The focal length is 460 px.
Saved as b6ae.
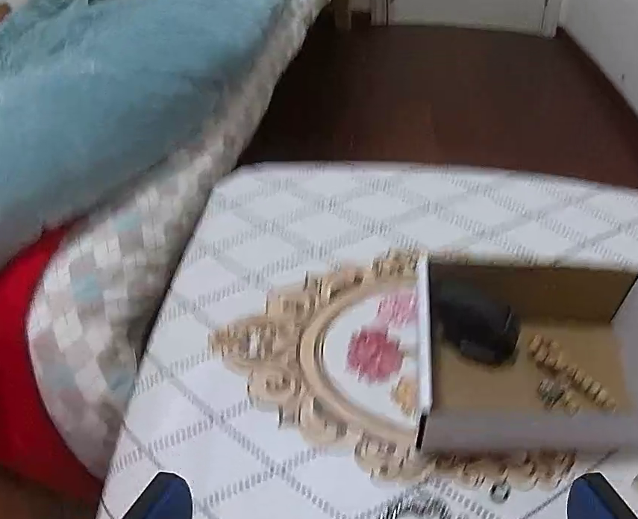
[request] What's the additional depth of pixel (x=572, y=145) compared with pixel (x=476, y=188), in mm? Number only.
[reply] 816
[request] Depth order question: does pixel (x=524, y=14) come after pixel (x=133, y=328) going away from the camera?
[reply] Yes
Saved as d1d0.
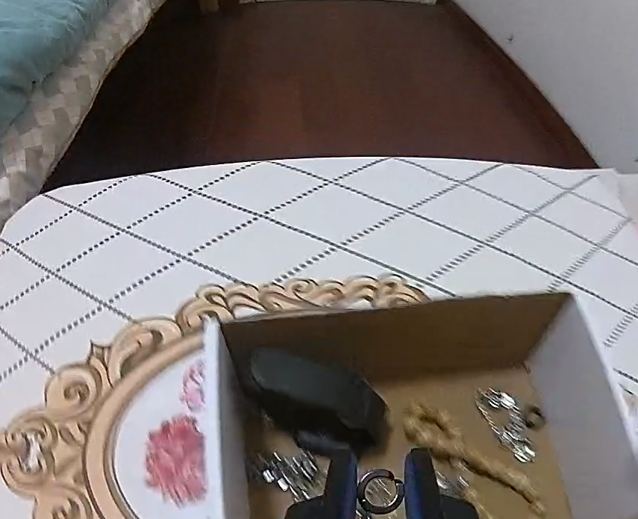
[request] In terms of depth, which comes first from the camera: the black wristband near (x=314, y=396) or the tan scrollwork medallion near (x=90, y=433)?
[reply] black wristband
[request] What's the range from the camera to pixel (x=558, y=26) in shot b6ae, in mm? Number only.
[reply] 1936
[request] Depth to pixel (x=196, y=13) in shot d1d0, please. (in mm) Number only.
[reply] 1865
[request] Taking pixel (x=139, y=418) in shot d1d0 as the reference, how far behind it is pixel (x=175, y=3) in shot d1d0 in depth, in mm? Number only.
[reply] 1617
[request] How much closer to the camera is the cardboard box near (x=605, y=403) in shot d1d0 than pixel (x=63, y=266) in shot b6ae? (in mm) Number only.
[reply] 238
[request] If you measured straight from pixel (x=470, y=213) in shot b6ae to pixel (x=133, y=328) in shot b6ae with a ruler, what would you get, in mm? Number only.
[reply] 360
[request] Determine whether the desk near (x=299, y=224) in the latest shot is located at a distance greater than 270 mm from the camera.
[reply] Yes
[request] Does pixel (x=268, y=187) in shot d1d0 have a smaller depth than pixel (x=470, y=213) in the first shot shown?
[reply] Yes
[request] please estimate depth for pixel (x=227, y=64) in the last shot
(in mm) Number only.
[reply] 1471
